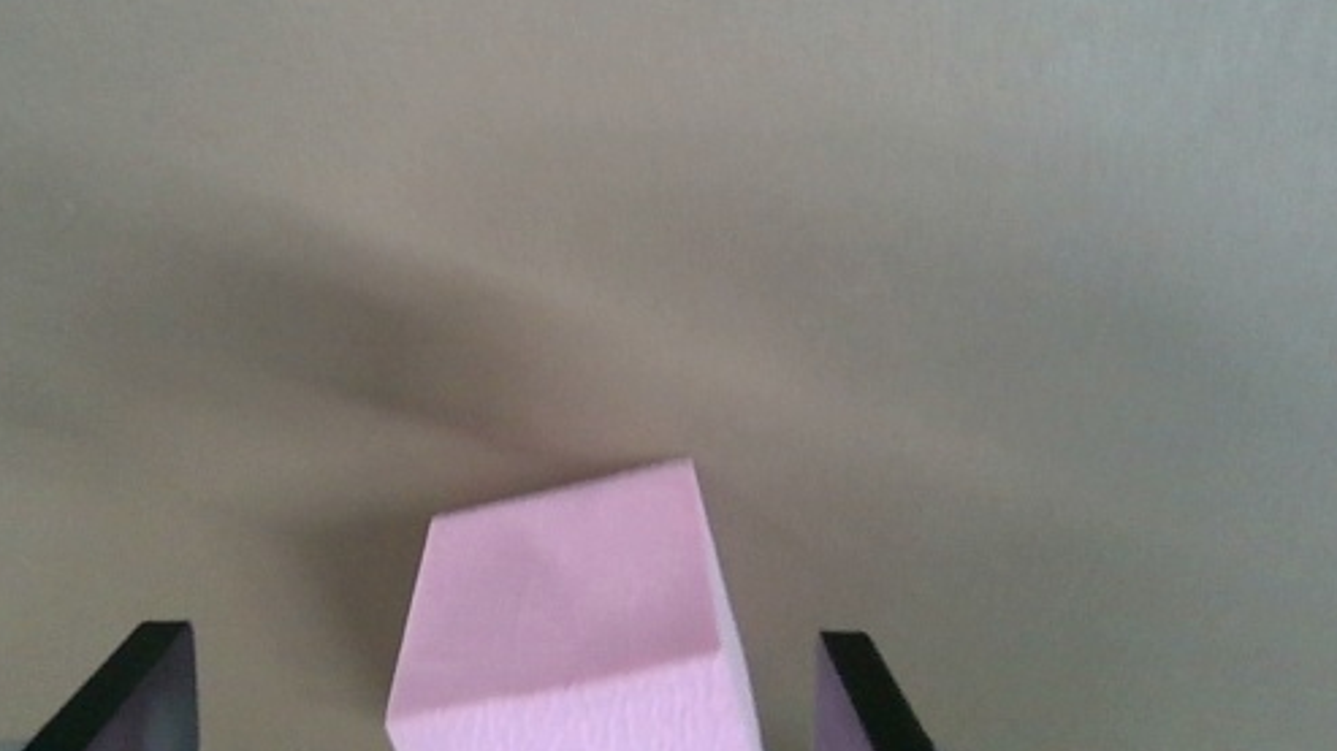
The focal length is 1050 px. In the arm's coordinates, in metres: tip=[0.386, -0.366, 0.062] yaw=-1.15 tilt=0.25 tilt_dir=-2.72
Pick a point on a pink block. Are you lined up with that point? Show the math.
Pink block: at (573, 719)
Going straight down, the gripper lands at: (524, 466)
Gap right in the picture ≈ 0.010 m
Gap up in the picture ≈ -0.013 m
Picture right, in the arm's axes = (cos(yaw), sin(yaw)) = (cos(-1.15), sin(-1.15)) = (0.408, -0.913)
Picture up, in the arm's axes = (-sin(yaw), cos(yaw)) = (0.913, 0.408)
Move = gap right × picture right + gap up × picture up = 0.010 × (0.408, -0.913) + (-0.013) × (0.913, 0.408) = (-0.008, -0.014) m
New position = tip + move = (0.386, -0.366) + (-0.008, -0.014) = (0.378, -0.380) m
Distance to move = √((-0.008)² + (-0.014)²) = 0.016 m
Lined up (within 0.02 m)? 0.016 < 0.02, so yes
